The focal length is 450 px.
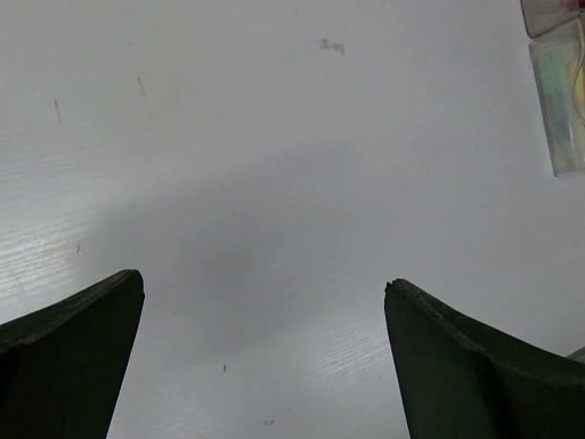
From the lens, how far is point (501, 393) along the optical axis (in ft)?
0.235

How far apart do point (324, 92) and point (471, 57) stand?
18.0 cm

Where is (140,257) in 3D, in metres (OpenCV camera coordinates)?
(-0.118, 0.029, 0.343)

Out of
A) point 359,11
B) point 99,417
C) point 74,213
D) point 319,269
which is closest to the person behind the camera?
point 99,417

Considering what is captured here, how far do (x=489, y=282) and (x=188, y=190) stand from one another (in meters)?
0.325

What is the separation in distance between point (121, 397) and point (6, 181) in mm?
180

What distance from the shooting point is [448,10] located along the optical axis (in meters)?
0.467

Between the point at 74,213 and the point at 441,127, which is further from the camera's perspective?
the point at 441,127

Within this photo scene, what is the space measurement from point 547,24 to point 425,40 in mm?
169

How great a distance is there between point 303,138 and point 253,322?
165 millimetres

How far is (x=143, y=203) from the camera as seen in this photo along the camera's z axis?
0.345 m

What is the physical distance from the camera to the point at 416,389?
0.377 feet

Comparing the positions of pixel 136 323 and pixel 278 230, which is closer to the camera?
pixel 136 323

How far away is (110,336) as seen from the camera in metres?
0.121

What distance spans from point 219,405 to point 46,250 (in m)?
0.182

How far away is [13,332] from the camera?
0.090 m

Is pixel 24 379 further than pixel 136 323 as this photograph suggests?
No

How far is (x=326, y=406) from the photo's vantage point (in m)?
0.397

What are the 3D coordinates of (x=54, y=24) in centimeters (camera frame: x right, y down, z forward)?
(-17.6, -14.4, 32.8)

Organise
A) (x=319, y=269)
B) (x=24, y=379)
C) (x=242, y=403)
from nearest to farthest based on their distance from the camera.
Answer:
(x=24, y=379), (x=242, y=403), (x=319, y=269)

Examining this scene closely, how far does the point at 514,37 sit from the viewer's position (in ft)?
1.640

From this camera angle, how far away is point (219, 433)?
0.360 metres

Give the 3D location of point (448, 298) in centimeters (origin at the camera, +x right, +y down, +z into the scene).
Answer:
(15.7, 7.9, 45.2)
